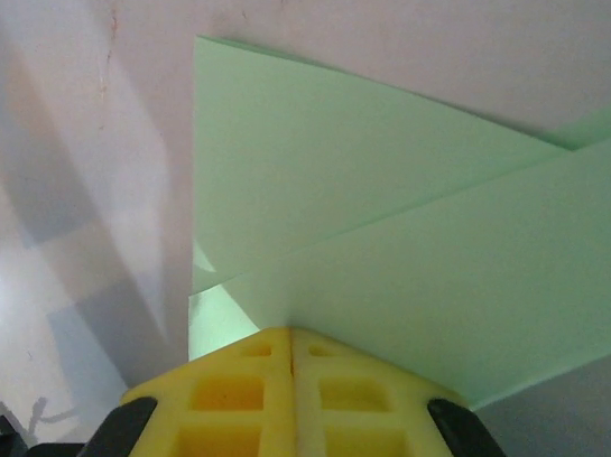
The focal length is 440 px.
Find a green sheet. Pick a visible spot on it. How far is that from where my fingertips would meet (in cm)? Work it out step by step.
Where the fingertips would meet: at (293, 349), depth ≈ 9.4 cm
Green sheet: at (494, 287), depth ≈ 6.0 cm
Forward = object depth − fingertip depth = 6.0 − 9.4 = -3.4 cm
Right of the fingertips ≈ 2.7 cm
Down from the fingertips ≈ -2.0 cm
Total distance = √(forward² + right² + down²) = √((-3.4)² + 2.7² + (-2.0)²) = 4.8 cm
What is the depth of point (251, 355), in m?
0.079
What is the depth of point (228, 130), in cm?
8.7
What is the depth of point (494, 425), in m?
0.067
